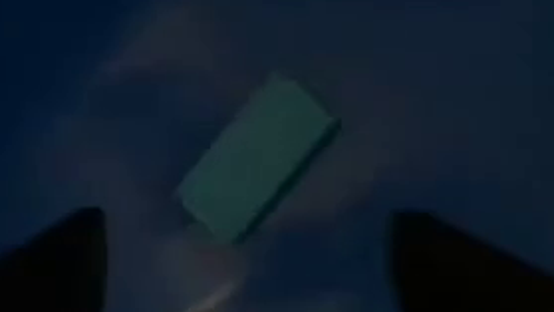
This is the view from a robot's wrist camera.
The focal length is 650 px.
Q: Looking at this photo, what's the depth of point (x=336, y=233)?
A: The range from the camera to point (x=336, y=233) is 9.1 inches.
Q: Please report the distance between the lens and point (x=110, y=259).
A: Point (x=110, y=259) lies at roughly 9.3 inches from the camera.
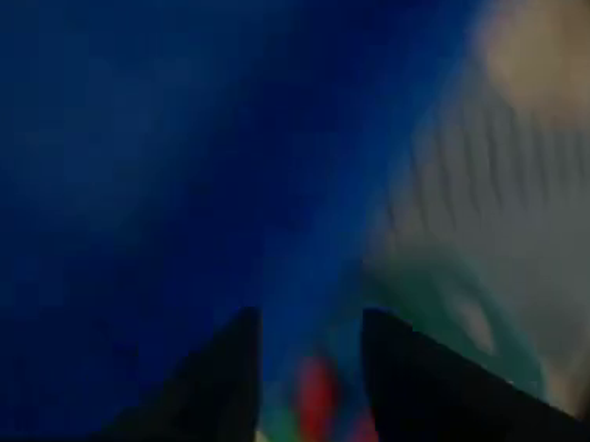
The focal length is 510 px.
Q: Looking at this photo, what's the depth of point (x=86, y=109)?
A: The range from the camera to point (x=86, y=109) is 12.1 inches.
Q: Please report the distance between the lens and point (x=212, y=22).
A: Point (x=212, y=22) lies at roughly 13.2 inches from the camera.
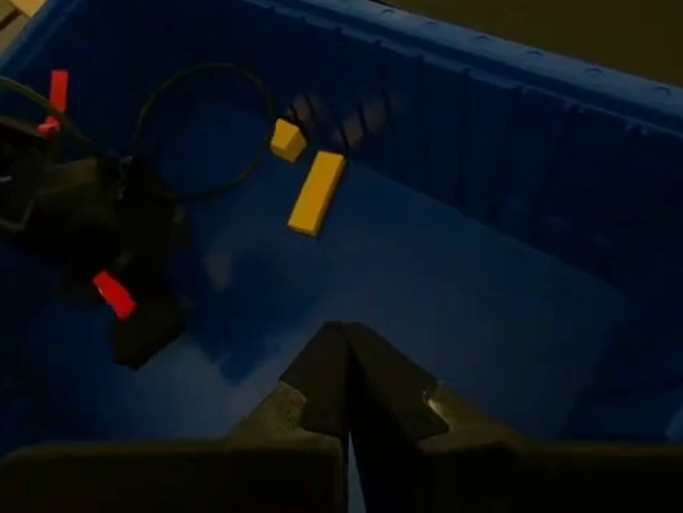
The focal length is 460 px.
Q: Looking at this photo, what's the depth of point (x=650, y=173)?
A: The range from the camera to point (x=650, y=173) is 10.4 inches.
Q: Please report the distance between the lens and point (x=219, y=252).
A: Point (x=219, y=252) lies at roughly 19.4 inches from the camera.
